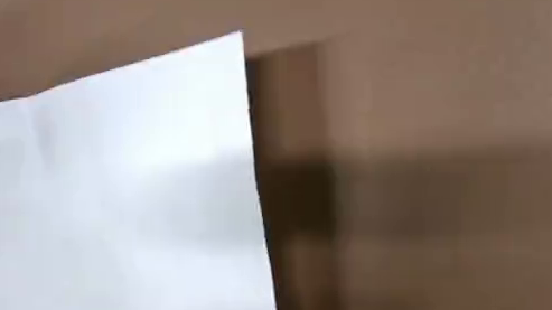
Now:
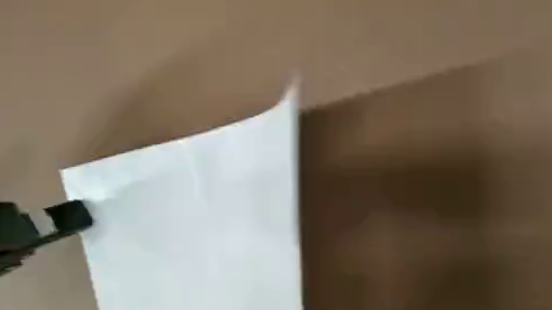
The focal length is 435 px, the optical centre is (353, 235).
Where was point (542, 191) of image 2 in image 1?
[391, 177]
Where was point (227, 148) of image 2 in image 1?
[68, 111]
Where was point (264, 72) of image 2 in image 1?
[110, 25]
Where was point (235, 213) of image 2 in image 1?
[76, 187]
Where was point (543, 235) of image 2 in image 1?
[391, 226]
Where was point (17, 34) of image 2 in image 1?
out of view
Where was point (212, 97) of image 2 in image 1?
[52, 51]
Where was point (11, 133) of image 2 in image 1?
out of view
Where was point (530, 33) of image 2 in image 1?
[381, 1]
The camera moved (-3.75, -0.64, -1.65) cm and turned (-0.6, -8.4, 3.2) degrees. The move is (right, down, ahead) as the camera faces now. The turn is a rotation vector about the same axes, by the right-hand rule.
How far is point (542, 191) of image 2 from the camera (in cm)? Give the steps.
In image 1: (391, 177)
Lens distortion: small
Without the rotation = (391, 177) rotated by (0.6, 8.4, -3.2) degrees = (453, 167)
Disparity in x = 453 - 542 = -89 px
Pixels from centre = 453 - 353 = 100 px
Depth = (focal length * move right - pixels from centre * move ahead) / disparity = (435 * (-3.75) - 100 * (-1.65)) / (-89) = (-1631.25 - (-165)) / (-89) = -1466.25 / (-89) = 16.5 cm
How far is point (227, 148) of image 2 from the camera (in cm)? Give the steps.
In image 1: (68, 111)
Lens distortion: small
Without the rotation = (68, 111) rotated by (0.6, 8.4, -3.2) degrees = (145, 129)
Disparity in x = 145 - 227 = -82 px
Pixels from centre = 145 - 353 = -208 px
Depth = (focal length * move right - pixels from centre * move ahead) / disparity = (435 * (-3.75) - (-208) * (-1.65)) / (-82) = (-1631.25 - 343.2) / (-82) = -1974.45 / (-82) = 24.1 cm
